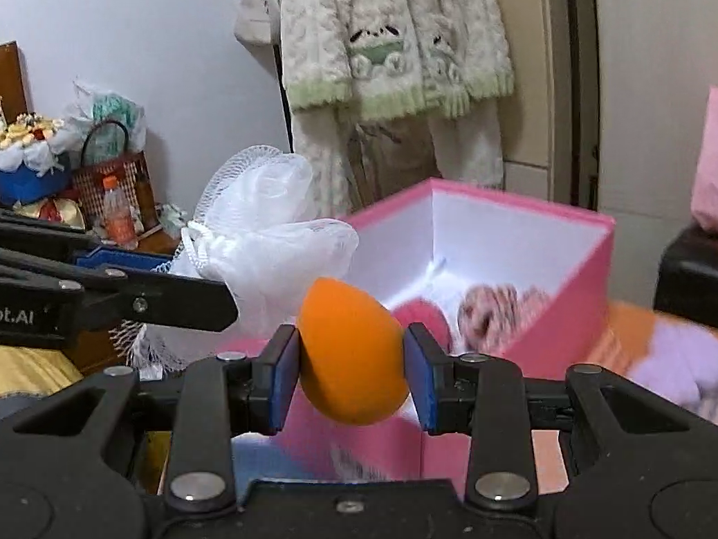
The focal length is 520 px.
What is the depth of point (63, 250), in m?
0.202
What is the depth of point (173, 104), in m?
1.429
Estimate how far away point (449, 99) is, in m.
1.131
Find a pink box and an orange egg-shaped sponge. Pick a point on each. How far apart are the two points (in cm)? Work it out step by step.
Pink box: pixel (436, 239), depth ≈ 55.6 cm
Orange egg-shaped sponge: pixel (351, 364), depth ≈ 13.5 cm
Difference across the image ≈ 9.6 cm
Depth difference = 55.6 − 13.5 = 42.1 cm
Distance = √(difference across the image² + depth difference²) = √(9.6² + 42.1²) = 43.2 cm
